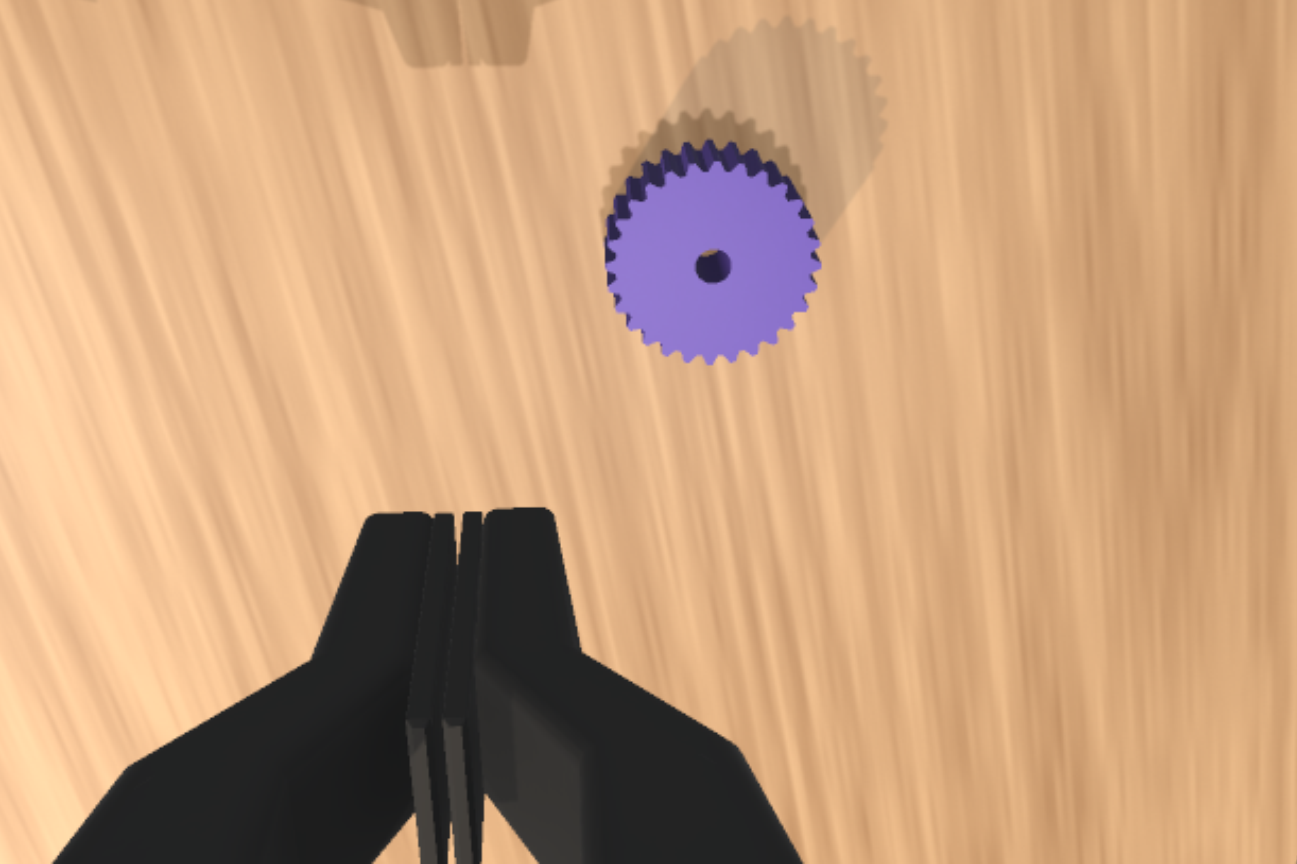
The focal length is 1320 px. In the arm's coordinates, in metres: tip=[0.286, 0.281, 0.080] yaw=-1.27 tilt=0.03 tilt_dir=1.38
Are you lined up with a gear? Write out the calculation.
Gear: pixel (718, 285)
Spot straight below the gripper: (512, 246)
Error right in the image ~ 0.033 m
Error up in the image ~ -0.003 m
Image right, in the arm's axes = (cos(yaw), sin(yaw)) = (cos(-1.27), sin(-1.27)) = (0.296, -0.955)
Image up, in the arm's axes = (-sin(yaw), cos(yaw)) = (0.955, 0.296)
Move = error right * image right + error up * image up = 0.033 * (0.296, -0.955) + (-0.003) * (0.955, 0.296) = (0.007, -0.032) m
Goal = tip + move = (0.286, 0.281) + (0.007, -0.032) = (0.293, 0.249) m
Distance to move = sqrt(0.007**2 + (-0.032)**2) = 0.033 m
Lined up (within 0.02 m)? 0.033 >= 0.02, so no
